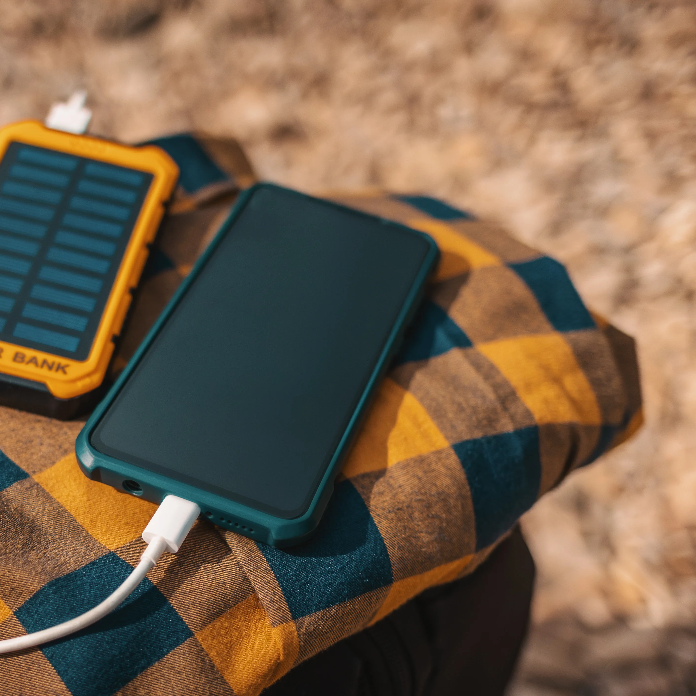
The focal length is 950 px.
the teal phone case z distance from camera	13 inches
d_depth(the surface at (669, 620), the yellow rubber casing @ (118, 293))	10 inches
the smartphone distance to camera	14 inches
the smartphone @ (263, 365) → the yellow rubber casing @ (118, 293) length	3 inches
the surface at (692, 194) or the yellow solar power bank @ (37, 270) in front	the yellow solar power bank @ (37, 270)
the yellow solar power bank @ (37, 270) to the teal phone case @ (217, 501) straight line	5 inches
